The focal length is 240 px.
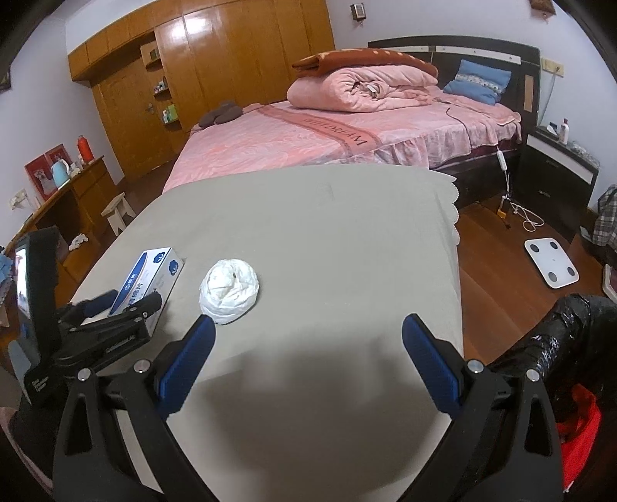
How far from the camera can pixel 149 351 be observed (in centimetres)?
17.7

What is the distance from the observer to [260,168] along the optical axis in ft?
2.00

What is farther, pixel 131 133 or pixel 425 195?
pixel 131 133

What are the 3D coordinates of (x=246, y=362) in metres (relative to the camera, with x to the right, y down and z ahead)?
(-0.049, 0.085, 0.164)

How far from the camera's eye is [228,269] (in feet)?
0.61

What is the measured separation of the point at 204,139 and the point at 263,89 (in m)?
2.03

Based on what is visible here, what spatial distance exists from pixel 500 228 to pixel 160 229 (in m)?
1.29

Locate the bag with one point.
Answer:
(570, 336)

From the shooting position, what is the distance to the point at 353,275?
21.0 centimetres

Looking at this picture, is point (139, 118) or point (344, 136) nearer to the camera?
point (344, 136)

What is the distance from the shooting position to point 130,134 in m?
2.42

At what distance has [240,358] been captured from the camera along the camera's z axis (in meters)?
0.17

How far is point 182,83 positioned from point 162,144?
1032 millimetres

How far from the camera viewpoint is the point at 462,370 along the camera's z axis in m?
0.06

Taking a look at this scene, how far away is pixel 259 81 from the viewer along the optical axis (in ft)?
7.91

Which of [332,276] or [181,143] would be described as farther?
[181,143]

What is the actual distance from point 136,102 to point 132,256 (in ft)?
11.83

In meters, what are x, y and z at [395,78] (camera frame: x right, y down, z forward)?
(0.416, -0.838, 0.856)
